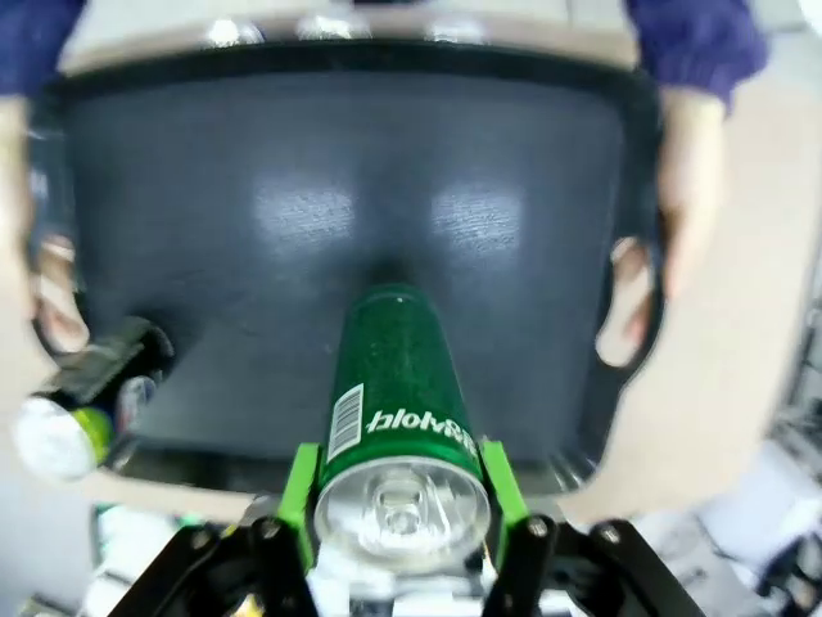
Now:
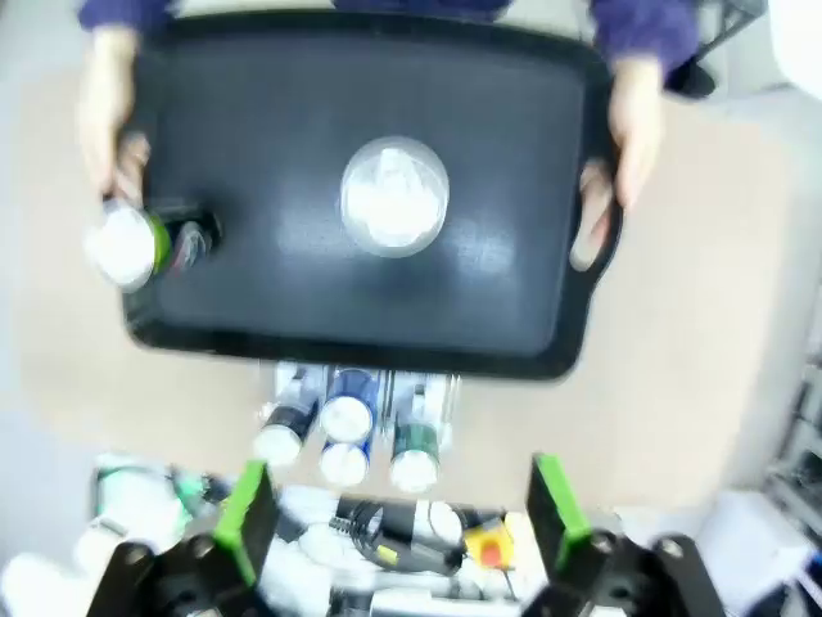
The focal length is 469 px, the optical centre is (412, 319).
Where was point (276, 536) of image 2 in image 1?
hidden
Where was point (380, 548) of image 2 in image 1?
hidden
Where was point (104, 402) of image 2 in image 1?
hidden
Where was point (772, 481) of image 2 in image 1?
[783, 429]
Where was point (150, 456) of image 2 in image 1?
[143, 506]
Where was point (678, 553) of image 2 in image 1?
on the gripper
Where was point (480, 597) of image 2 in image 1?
hidden
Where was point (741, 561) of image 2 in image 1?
[757, 513]
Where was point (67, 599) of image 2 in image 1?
out of view
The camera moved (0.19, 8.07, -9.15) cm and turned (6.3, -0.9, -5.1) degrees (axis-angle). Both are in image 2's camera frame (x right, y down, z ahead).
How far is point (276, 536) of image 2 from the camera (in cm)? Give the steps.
Match in image 1: hidden, so can't triangulate
Estimated depth ≈ 82.8 cm
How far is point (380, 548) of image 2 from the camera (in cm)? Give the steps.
Match in image 1: hidden, so can't triangulate
Estimated depth ≈ 78.0 cm
